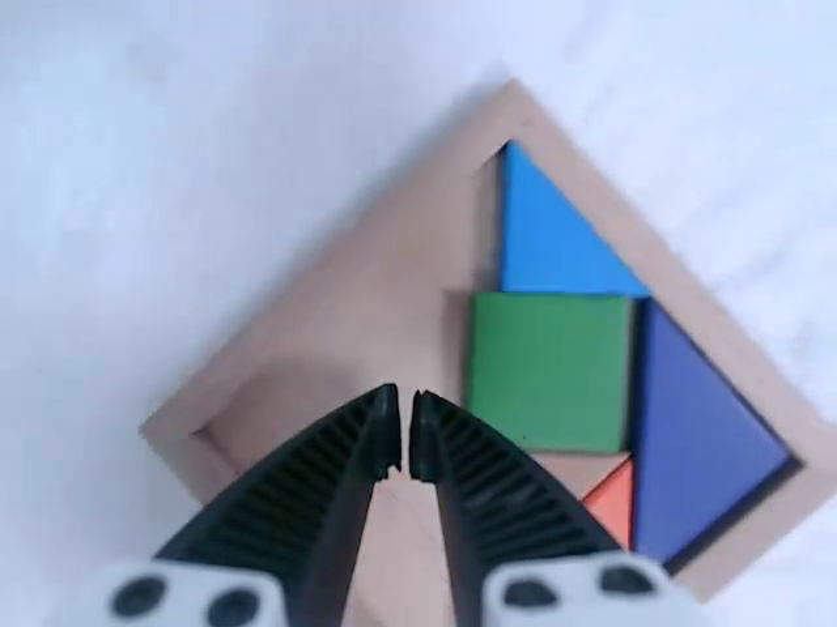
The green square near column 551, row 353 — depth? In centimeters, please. Somewhere near 13.2 cm.
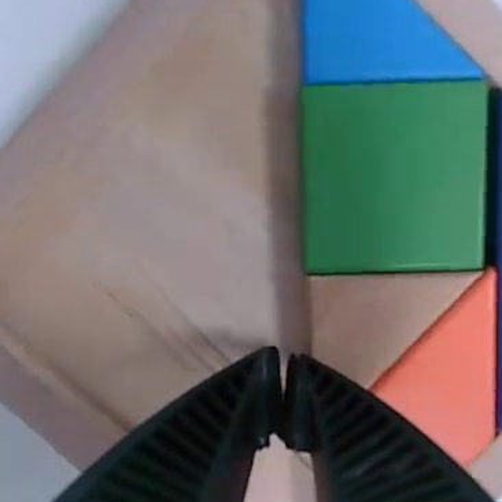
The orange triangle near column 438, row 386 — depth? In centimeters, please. Somewhere near 12.1 cm.
